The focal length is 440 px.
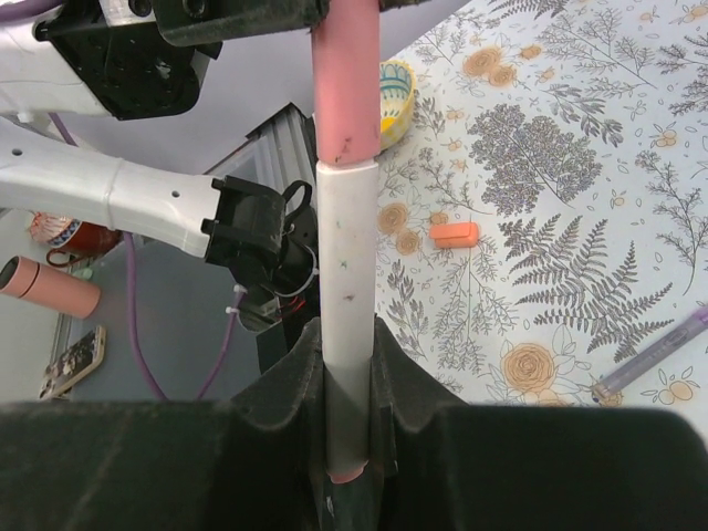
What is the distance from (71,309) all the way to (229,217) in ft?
1.68

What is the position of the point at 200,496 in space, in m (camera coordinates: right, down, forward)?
(-0.012, 0.017, 0.033)

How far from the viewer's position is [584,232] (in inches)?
14.38

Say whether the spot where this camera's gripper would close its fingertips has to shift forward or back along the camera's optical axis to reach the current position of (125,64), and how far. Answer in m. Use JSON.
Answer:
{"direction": "forward", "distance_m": 0.069}

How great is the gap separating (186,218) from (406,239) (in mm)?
218

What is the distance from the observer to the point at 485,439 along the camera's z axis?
0.108 feet

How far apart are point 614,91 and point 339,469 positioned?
0.44 meters

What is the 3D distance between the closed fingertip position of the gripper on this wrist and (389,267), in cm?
31.1

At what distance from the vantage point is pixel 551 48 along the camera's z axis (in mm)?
466

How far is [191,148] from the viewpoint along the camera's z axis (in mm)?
702

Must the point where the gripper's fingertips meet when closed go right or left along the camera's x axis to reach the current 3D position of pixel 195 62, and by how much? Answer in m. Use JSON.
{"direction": "left", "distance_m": 0.081}

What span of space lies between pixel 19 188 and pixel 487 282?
1.303ft

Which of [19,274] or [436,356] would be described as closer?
[436,356]

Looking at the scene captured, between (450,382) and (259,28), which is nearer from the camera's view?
(259,28)

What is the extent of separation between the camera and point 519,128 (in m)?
0.44

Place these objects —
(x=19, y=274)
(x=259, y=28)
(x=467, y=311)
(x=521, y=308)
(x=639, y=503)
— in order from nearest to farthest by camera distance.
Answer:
(x=639, y=503) → (x=259, y=28) → (x=521, y=308) → (x=467, y=311) → (x=19, y=274)

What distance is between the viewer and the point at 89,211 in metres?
0.37

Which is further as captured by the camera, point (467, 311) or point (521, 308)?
point (467, 311)

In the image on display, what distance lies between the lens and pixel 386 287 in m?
0.45

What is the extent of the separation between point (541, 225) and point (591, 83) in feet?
0.53

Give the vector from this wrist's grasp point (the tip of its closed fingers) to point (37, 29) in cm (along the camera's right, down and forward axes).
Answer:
(-15.8, -14.0, 6.6)

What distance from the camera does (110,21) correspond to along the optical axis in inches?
8.00

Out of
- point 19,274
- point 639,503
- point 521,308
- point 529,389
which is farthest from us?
point 19,274

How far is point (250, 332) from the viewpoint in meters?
0.53

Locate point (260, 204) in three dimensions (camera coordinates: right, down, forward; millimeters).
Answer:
(-88, -62, 410)

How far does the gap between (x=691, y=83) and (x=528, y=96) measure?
0.14 metres

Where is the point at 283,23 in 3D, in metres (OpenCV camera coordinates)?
(-0.012, -0.042, 0.073)
